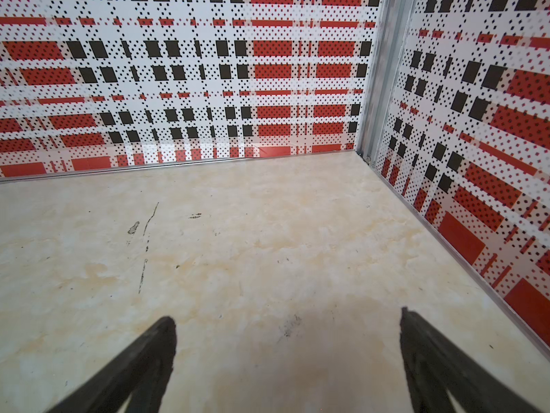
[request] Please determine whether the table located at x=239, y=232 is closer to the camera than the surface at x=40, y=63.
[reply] yes
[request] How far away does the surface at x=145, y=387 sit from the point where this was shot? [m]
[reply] 0.084m
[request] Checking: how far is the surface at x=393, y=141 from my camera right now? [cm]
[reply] 43.4cm
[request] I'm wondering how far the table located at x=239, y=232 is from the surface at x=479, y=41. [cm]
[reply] 36.5cm
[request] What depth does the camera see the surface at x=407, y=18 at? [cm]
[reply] 36.1cm
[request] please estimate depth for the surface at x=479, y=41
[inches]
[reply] 10.2in
